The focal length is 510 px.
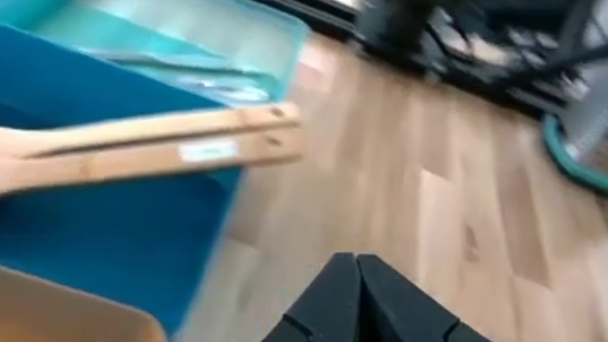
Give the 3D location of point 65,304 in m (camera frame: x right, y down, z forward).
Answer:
(-0.122, 0.069, 0.259)

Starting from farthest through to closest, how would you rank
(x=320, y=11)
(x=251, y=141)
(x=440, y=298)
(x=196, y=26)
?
(x=320, y=11) > (x=196, y=26) > (x=440, y=298) > (x=251, y=141)

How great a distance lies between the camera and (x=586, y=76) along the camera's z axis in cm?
74.0

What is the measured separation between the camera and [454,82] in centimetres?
68.9

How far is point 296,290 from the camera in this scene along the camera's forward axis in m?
0.388

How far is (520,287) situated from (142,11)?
0.471 m

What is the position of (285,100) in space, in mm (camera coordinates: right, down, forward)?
(-19, -76, 556)

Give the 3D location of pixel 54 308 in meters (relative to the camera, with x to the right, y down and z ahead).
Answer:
(-0.130, 0.071, 0.262)

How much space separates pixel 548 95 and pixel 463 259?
370 mm

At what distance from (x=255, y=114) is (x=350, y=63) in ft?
0.977

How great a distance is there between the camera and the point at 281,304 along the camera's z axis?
37.5 cm

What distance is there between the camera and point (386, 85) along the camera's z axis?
642mm

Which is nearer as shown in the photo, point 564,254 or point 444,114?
point 564,254

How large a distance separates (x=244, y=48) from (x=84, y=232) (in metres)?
0.288

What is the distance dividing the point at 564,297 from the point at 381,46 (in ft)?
1.233

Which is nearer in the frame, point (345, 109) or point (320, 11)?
point (345, 109)

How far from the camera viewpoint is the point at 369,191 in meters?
0.488

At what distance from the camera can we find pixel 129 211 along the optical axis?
15.11 inches

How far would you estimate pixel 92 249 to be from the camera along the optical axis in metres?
0.353

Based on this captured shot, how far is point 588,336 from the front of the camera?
1.427ft

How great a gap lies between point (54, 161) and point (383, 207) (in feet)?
0.922

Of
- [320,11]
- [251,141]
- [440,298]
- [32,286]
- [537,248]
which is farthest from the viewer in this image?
[320,11]

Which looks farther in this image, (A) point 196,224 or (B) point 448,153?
(B) point 448,153
